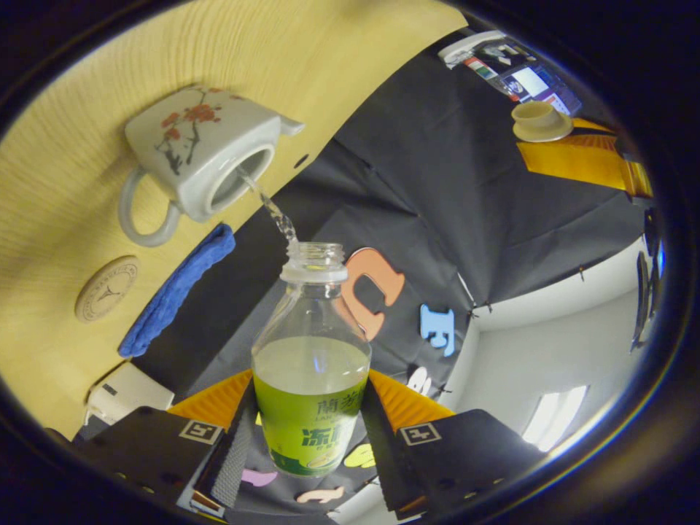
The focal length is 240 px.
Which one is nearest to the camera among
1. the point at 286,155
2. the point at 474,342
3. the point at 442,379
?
the point at 286,155

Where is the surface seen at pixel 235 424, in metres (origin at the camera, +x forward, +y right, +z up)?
(0.066, -0.044, -0.076)

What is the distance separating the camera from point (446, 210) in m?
0.955

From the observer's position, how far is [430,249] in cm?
113.0

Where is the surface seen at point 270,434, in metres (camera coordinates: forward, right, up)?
(0.095, -0.040, -0.114)

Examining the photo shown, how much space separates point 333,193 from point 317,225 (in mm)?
165

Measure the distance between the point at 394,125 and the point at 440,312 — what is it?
1018 mm

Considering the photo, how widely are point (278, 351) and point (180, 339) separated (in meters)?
0.569

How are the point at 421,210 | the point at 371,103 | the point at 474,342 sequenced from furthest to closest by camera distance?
the point at 474,342 → the point at 421,210 → the point at 371,103

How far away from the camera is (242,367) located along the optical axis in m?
0.552

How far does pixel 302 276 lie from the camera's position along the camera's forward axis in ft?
0.347

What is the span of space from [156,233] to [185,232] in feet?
0.791

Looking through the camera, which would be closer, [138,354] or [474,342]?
[138,354]

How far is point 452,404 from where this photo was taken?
1.751 metres

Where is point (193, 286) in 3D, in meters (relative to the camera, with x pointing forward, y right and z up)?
(0.507, -0.401, -0.071)

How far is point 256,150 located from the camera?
0.287ft

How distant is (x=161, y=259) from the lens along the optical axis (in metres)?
0.241

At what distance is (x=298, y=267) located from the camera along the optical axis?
0.108 m

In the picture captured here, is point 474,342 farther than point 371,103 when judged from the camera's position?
Yes

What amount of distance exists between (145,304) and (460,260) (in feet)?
4.267

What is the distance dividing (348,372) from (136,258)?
0.240 meters

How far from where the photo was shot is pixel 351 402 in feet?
0.327

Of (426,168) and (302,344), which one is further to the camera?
(426,168)
